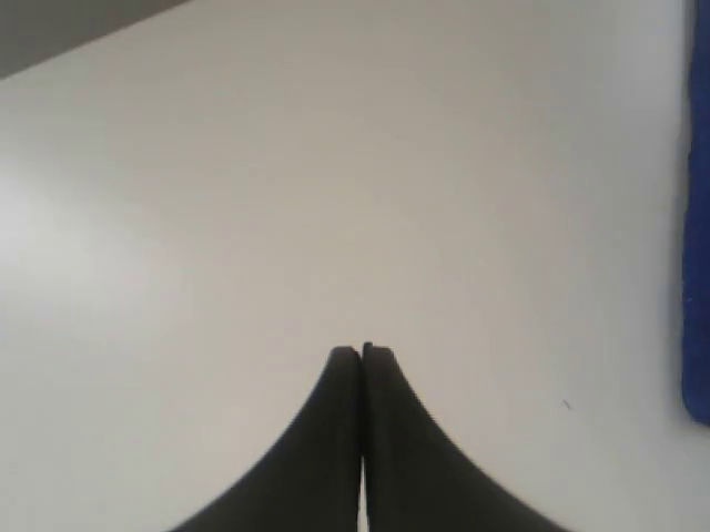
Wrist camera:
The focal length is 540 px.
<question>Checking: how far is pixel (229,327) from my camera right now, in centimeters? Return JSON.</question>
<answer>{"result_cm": 33.3}</answer>
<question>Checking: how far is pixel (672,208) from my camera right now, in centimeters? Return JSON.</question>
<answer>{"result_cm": 31.3}</answer>
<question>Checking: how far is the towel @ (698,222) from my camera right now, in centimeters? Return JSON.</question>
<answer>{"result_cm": 29.6}</answer>
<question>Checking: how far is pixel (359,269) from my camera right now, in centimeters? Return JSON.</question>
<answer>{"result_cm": 33.3}</answer>
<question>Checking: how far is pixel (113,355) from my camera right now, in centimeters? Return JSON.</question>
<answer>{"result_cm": 33.8}</answer>
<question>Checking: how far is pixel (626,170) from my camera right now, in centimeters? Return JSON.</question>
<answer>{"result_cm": 32.4}</answer>
